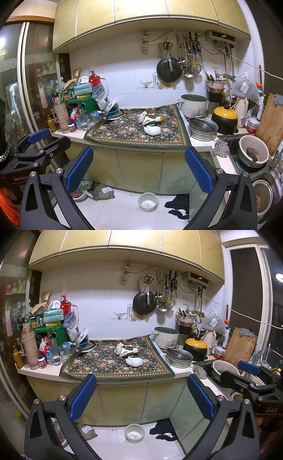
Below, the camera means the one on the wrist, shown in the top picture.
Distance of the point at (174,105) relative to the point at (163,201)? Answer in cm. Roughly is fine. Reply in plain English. Measured point to point, the point at (163,201) and the point at (174,105) are 98 centimeters apart.
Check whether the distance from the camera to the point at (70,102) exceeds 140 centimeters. no
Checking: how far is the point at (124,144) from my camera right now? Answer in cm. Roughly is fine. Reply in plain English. Looking through the camera, the point at (124,144) is about 64 centimeters away.
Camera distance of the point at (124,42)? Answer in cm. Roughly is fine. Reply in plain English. Seen from the camera, the point at (124,42) lies at a depth of 85 centimeters.
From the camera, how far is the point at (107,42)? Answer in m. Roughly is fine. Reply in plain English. The depth of the point at (107,42) is 0.87 meters.
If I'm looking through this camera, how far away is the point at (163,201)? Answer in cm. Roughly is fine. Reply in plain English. From the lens, the point at (163,201) is about 83 centimeters away.
